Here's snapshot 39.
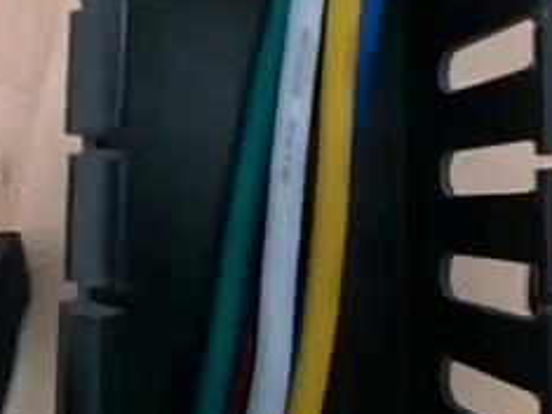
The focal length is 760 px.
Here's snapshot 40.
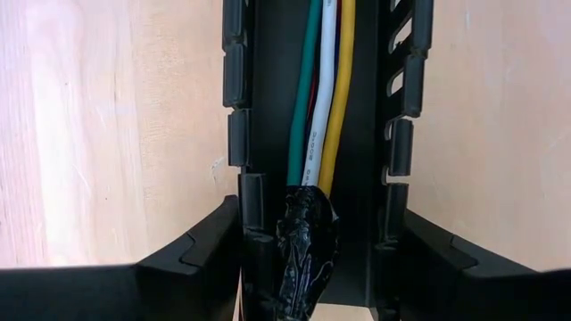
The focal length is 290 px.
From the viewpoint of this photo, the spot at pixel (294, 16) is 96 millimeters away.
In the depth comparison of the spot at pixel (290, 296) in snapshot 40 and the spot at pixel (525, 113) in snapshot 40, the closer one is the spot at pixel (290, 296) in snapshot 40.
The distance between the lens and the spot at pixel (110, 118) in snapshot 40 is 106 millimeters.
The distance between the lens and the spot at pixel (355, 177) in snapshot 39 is 115 millimeters.
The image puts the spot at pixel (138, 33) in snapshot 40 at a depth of 104 millimeters.
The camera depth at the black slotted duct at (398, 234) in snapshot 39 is 117 millimeters.
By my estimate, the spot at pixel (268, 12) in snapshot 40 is 98 millimeters from the camera.
